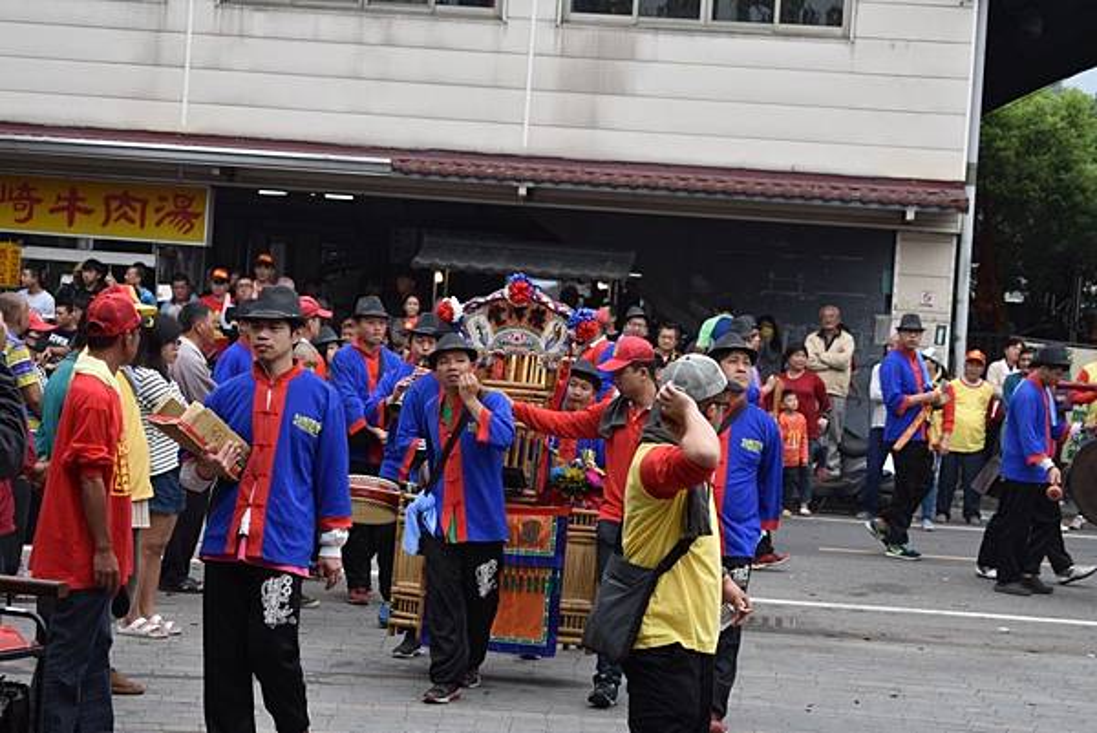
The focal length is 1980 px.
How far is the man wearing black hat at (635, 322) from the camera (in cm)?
1657.8
